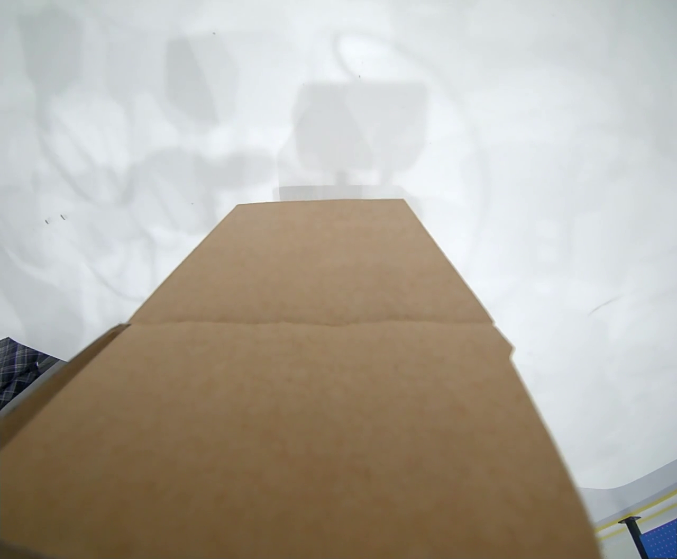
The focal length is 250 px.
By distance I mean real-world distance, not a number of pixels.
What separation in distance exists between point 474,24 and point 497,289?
0.15m

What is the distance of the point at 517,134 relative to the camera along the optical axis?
123 millimetres

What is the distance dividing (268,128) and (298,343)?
131 millimetres

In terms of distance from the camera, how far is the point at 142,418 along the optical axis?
4.6cm

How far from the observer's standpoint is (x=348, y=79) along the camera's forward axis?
12.4 cm

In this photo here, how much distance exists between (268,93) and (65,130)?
14.9 cm

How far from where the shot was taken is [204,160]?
0.16m

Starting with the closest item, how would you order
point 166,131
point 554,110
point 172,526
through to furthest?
point 172,526, point 554,110, point 166,131

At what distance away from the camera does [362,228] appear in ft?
0.40

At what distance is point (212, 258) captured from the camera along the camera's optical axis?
10.4 centimetres

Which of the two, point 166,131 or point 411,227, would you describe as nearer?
point 411,227

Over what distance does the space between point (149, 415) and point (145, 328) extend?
2.8 cm

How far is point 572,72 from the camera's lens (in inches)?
4.10

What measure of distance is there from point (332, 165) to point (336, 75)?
0.04 m

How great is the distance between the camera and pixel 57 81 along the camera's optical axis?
0.14 metres

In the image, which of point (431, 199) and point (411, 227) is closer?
point (411, 227)

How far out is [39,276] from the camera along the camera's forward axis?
0.25 m

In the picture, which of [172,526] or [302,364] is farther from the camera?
[302,364]

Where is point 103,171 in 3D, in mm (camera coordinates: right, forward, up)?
(-156, 174, 72)

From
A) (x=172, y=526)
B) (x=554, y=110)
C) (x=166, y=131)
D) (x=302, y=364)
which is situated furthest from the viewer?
(x=166, y=131)

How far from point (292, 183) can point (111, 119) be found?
0.12m

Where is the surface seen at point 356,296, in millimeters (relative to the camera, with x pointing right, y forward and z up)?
(10, 78, -7)

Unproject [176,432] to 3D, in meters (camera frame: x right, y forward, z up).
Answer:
(-0.026, 0.044, -0.029)
